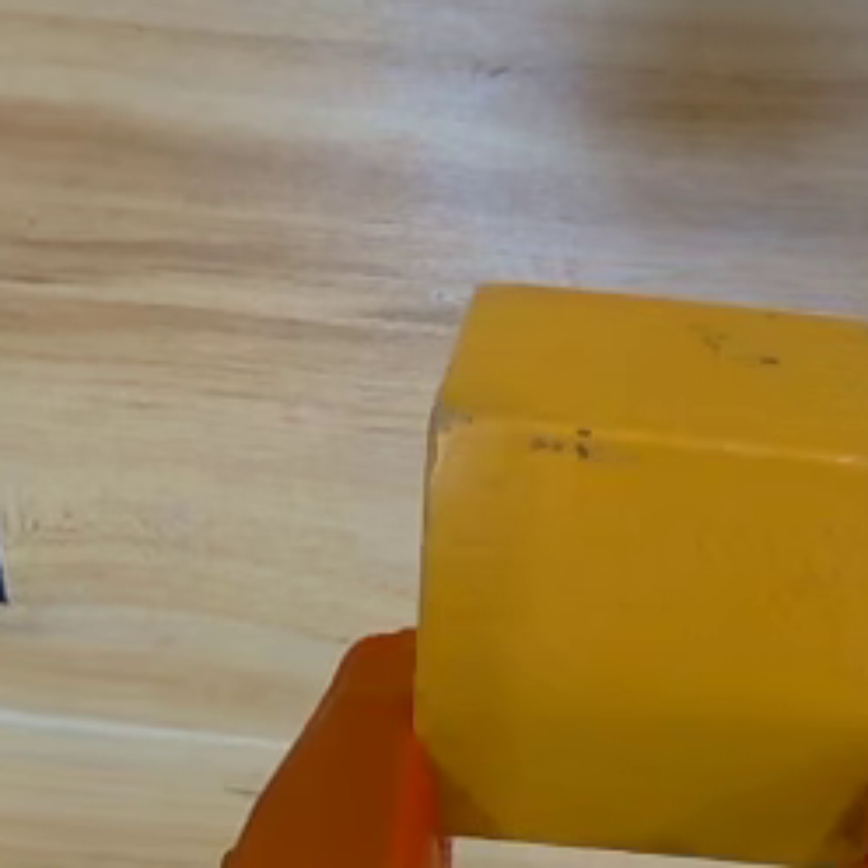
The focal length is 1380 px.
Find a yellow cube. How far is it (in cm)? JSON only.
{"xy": [691, 502], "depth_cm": 11.3}
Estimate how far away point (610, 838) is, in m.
0.129
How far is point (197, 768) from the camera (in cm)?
29.2
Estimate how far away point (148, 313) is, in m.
0.237
